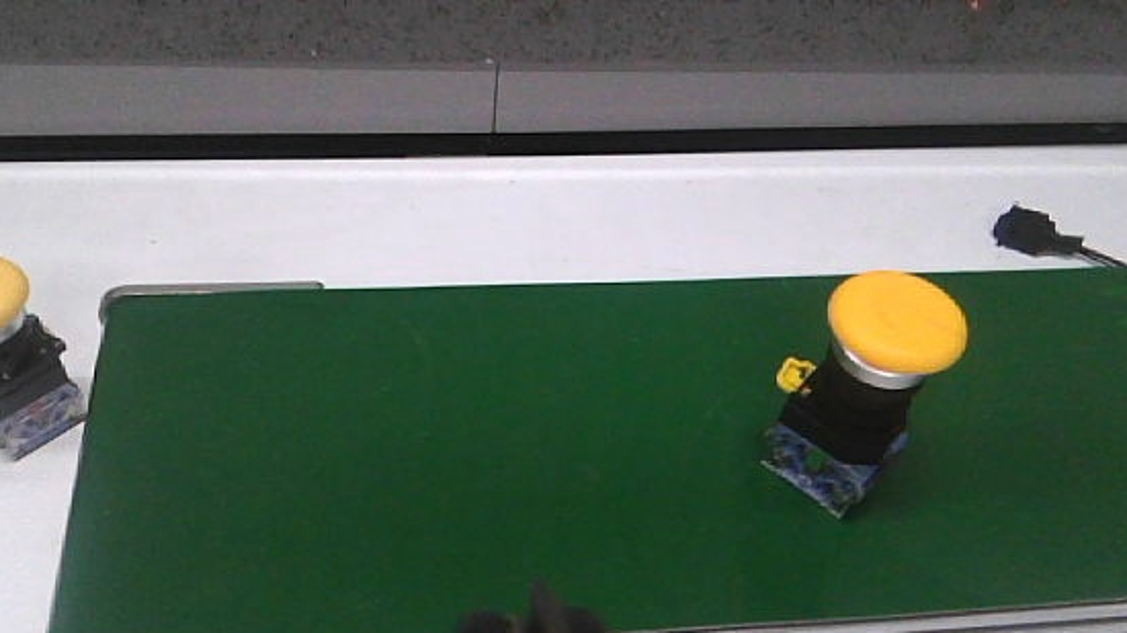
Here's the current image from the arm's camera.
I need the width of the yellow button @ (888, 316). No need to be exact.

0.04m

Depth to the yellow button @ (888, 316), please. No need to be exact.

0.29m

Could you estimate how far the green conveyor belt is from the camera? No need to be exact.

0.33m

